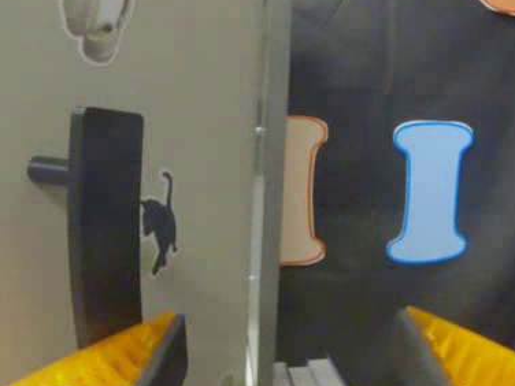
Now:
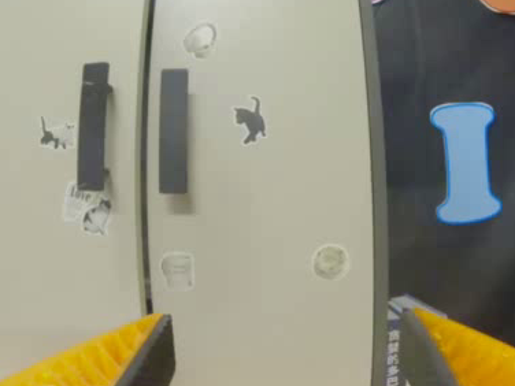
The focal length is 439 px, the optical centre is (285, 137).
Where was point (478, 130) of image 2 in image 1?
[451, 156]
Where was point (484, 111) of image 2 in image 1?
[461, 133]
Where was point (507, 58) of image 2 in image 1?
[499, 67]
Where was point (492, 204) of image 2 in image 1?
[456, 243]
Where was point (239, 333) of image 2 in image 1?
out of view
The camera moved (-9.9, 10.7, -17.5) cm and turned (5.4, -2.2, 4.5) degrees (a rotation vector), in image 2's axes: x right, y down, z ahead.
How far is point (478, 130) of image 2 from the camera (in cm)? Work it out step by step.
In image 1: (451, 156)
Lens distortion: too large to triangulate
Depth by eye ≈ 96.8 cm
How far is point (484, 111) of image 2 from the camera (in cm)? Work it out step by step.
In image 1: (461, 133)
Lens distortion: too large to triangulate
Depth by eye ≈ 97.3 cm
